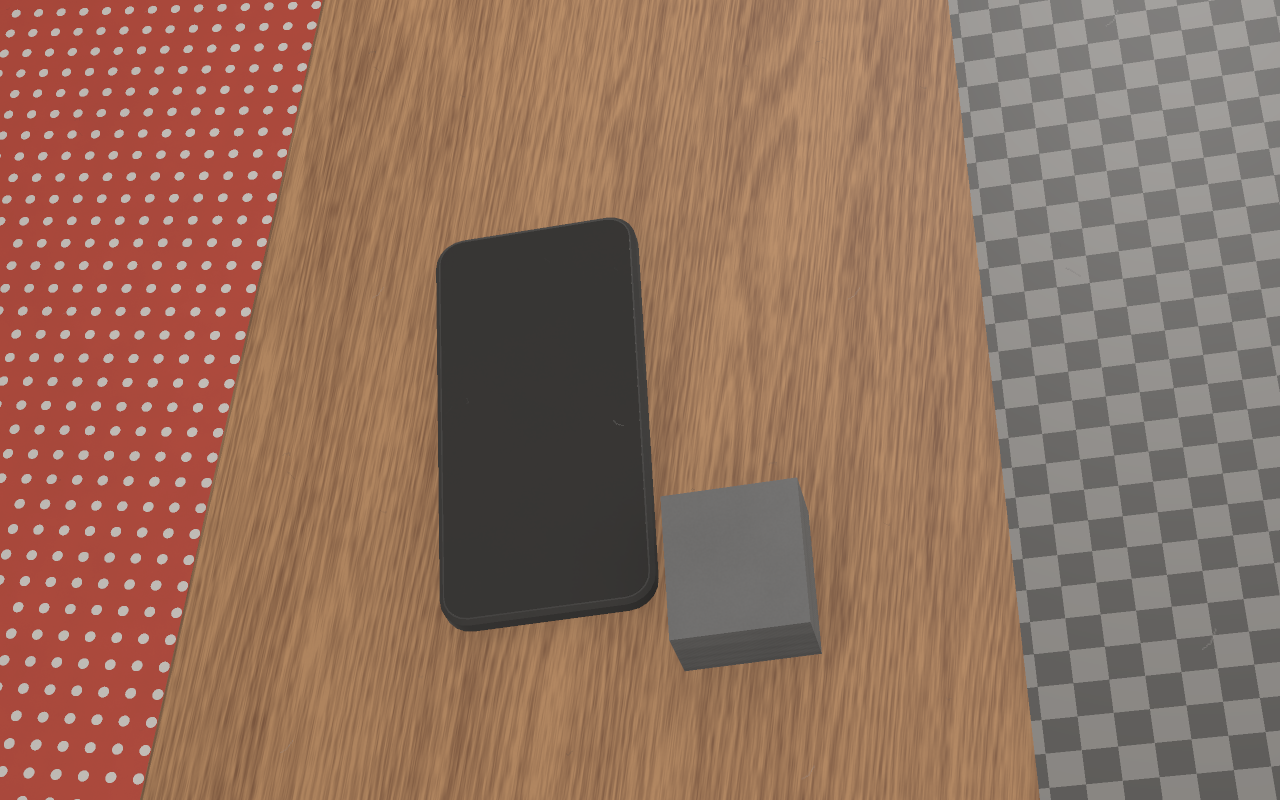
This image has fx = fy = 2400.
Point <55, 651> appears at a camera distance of 152.2 cm.
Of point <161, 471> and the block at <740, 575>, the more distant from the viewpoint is point <161, 471>.
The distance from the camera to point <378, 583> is 78.9 cm.
